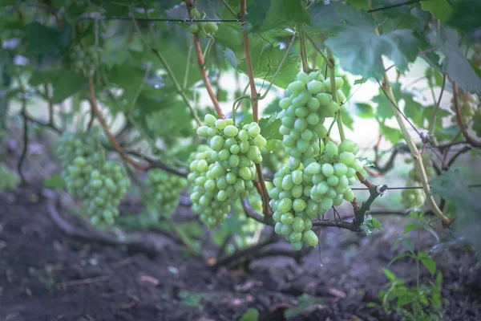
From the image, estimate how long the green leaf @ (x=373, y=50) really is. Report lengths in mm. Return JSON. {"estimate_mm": 148}
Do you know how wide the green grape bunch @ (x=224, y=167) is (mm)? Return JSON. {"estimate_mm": 117}
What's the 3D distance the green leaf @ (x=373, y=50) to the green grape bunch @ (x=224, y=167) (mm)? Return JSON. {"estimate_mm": 355}
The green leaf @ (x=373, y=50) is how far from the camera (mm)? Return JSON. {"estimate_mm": 1023}
